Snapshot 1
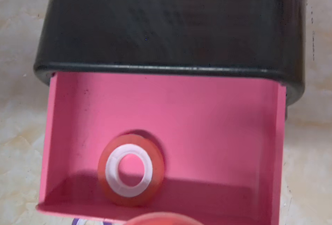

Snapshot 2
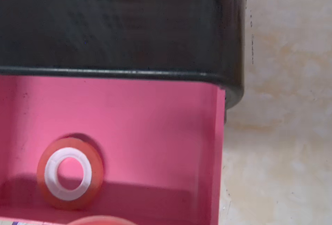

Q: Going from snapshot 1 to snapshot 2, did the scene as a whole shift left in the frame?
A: yes
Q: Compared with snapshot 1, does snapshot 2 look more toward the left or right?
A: right
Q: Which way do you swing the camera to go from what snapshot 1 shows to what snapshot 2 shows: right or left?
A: right
